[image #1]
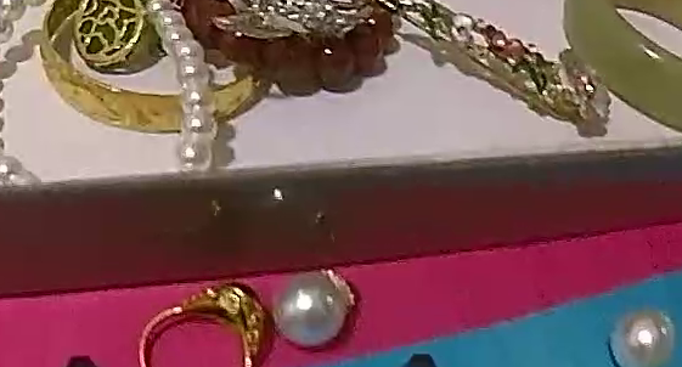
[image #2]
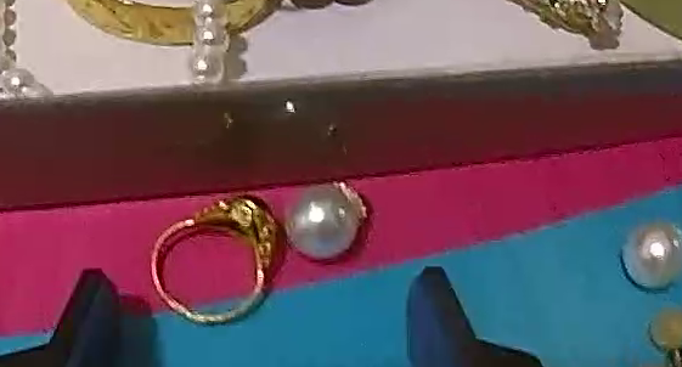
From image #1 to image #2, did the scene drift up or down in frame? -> up
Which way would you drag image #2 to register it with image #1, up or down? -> down
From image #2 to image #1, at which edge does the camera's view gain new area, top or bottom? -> top
